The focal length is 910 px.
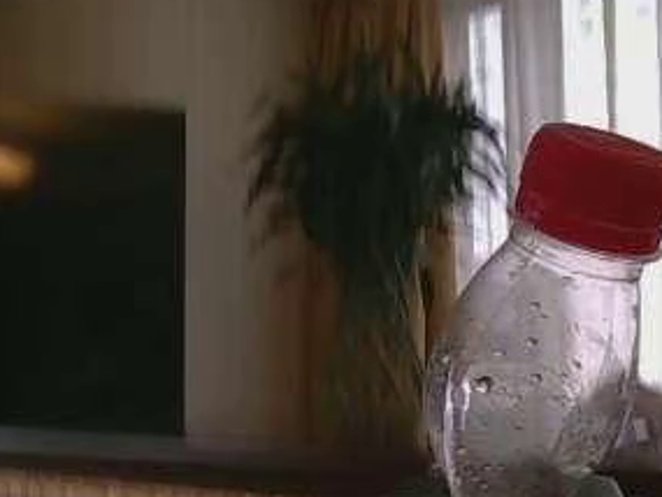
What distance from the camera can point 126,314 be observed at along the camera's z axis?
2.40 meters

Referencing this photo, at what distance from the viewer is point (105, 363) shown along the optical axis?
237.7 cm

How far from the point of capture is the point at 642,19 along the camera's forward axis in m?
2.58

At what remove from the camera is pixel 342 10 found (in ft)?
10.45

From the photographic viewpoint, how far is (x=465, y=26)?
2.98m

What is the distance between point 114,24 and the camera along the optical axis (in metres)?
2.77

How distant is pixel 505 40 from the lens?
2886 mm
